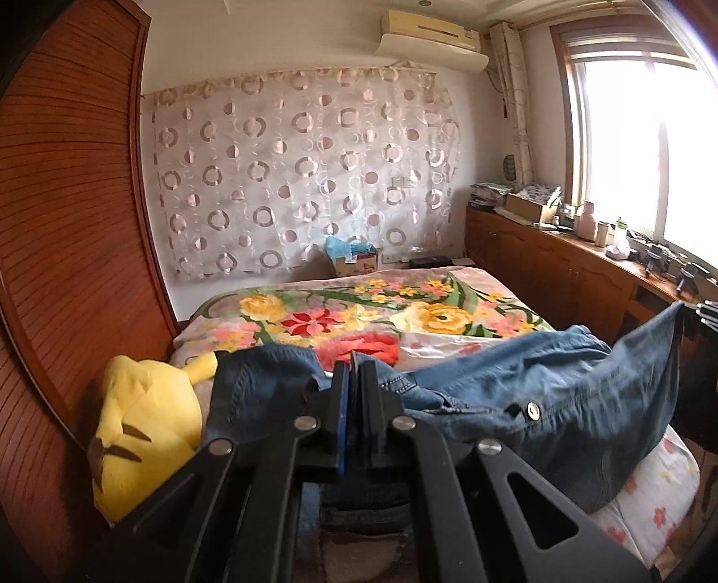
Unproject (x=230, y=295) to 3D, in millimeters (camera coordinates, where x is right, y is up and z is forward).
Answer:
(-591, 14, 1204)

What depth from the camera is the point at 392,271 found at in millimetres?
1462

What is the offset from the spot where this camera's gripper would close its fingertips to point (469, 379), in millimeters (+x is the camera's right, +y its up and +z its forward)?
(164, -84, 236)

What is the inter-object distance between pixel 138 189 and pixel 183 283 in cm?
122.6

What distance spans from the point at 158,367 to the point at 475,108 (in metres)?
2.535

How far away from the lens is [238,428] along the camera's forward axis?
0.895 feet

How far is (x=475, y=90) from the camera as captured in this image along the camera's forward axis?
1.647 meters

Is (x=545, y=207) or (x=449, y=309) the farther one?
(x=545, y=207)

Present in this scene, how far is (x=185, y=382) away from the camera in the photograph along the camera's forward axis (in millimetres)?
506

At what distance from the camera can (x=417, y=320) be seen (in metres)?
1.052

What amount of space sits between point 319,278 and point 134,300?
142.4 cm

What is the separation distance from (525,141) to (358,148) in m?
1.288

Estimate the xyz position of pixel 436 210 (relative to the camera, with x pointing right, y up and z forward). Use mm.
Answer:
(615, 676, 1995)

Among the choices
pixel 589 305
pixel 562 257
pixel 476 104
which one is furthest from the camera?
pixel 476 104

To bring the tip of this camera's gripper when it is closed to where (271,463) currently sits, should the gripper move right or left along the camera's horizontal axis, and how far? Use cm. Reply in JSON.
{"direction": "left", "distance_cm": 2.0}

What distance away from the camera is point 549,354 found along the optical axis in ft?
1.224

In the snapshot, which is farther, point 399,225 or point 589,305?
point 399,225

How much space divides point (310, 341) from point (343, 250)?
1072 millimetres

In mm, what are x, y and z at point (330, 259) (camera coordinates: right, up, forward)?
(-186, 274, 1930)

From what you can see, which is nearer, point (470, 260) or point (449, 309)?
point (449, 309)

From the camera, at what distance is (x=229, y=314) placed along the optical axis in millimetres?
1070

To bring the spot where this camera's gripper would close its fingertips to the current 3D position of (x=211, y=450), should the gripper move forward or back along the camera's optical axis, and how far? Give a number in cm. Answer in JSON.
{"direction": "back", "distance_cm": 7.2}

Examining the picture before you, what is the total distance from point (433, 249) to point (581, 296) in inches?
47.85

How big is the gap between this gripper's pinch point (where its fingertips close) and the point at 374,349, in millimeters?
767

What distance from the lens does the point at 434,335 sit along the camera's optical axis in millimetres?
725

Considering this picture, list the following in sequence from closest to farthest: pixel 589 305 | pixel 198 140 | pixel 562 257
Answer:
pixel 589 305 → pixel 562 257 → pixel 198 140

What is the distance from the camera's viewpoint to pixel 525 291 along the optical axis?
1.618 m
